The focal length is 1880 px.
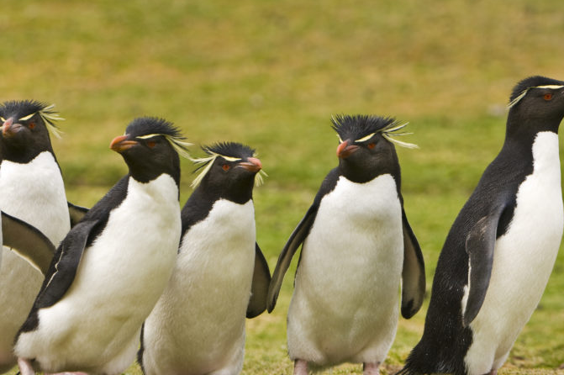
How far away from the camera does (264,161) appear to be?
119 ft

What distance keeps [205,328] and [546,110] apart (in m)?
2.53

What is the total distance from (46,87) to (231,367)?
35464mm

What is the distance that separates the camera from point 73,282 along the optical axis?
1075cm

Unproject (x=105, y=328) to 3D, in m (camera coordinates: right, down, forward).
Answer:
(-1.01, 0.81, 10.76)

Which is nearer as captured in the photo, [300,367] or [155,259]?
[155,259]

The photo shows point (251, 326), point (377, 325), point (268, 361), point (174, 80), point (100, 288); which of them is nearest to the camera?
point (100, 288)

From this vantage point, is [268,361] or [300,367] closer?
[300,367]

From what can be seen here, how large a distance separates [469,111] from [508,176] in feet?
102

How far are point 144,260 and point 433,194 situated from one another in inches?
879

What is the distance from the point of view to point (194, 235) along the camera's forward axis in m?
11.5

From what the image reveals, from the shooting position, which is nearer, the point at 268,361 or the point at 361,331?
the point at 361,331

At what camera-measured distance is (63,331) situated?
10646mm

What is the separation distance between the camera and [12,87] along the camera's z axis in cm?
4672

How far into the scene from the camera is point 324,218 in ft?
39.8

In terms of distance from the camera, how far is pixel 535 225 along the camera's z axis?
37.6 ft

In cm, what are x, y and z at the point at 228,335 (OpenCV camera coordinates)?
(-34, 93, 1192)

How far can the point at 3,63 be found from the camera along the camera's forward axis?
49.1m

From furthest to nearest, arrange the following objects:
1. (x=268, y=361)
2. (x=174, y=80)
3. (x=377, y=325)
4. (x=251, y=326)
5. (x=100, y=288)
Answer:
(x=174, y=80) > (x=251, y=326) > (x=268, y=361) > (x=377, y=325) > (x=100, y=288)

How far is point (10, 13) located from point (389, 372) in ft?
133

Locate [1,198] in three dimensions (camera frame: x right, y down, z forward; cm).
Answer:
(-190, 8, 1272)

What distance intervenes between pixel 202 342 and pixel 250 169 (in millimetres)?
1252

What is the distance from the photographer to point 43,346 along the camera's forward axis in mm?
10720
